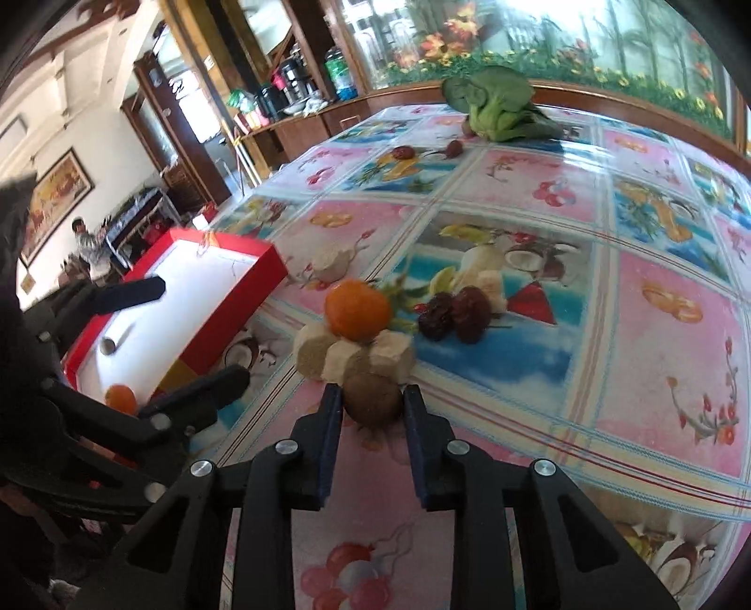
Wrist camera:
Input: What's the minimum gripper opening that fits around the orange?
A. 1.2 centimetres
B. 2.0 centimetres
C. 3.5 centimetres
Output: C
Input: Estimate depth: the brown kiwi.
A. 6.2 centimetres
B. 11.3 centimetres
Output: B
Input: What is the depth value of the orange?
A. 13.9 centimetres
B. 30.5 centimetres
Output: A
